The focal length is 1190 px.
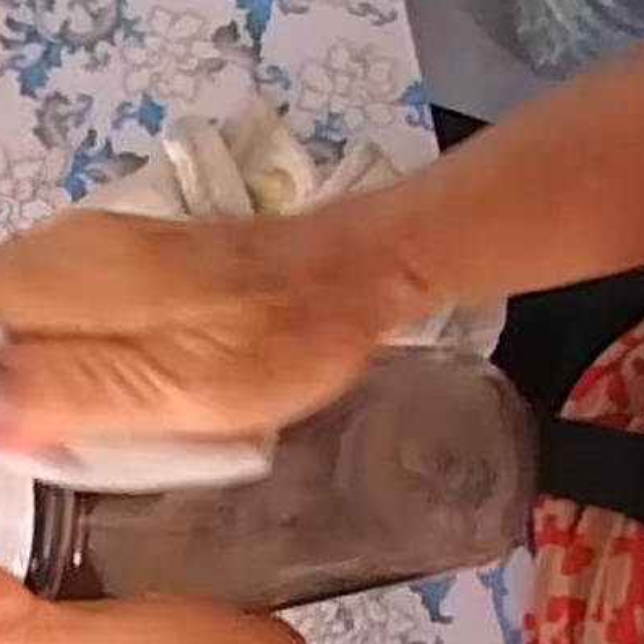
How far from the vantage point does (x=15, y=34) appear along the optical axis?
52.1cm

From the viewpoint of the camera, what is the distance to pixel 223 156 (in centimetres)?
48.6

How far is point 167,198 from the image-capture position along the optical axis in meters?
0.478

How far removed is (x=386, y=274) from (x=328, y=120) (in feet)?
0.806

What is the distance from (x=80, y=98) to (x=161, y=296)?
29.3 centimetres

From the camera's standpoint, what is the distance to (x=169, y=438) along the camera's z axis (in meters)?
0.258

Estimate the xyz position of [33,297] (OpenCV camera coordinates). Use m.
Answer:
(-0.058, -0.005, 0.243)

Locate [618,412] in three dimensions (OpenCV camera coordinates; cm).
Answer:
(11.7, 3.5, 47.5)

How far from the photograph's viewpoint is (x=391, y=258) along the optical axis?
0.931 ft

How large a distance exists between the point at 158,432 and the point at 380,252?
68 mm

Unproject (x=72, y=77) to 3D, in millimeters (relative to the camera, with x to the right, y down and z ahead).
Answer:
(-110, -108, 518)

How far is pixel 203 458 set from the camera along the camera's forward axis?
26.5 cm

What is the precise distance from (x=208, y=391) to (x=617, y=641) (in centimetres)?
23.2

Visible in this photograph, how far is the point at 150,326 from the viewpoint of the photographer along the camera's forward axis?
0.248 m

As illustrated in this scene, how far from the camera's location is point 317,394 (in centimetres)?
27.2

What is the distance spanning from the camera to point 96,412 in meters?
0.245
